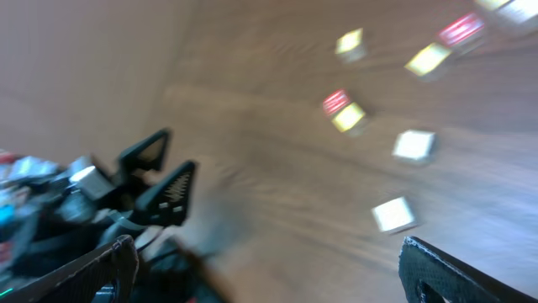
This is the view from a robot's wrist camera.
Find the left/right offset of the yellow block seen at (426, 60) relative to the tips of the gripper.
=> Right 0.198 m
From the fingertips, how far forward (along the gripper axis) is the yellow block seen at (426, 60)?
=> 0.284 m
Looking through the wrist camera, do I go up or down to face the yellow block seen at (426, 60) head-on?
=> Up
